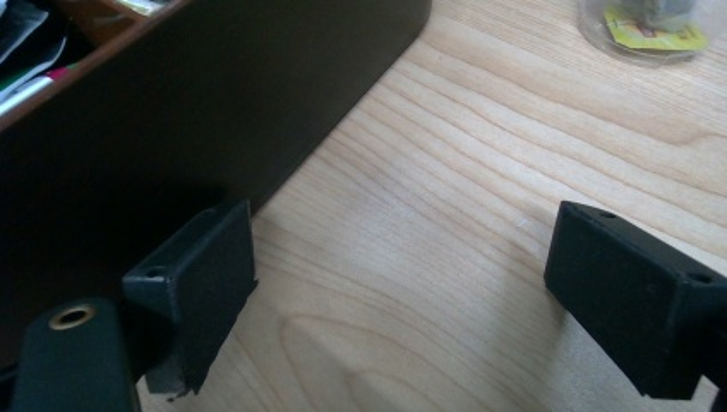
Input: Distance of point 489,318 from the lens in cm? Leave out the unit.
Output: 9.5
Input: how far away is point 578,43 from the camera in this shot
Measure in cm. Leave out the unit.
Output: 14.3
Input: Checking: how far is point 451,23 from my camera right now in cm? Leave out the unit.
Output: 15.0
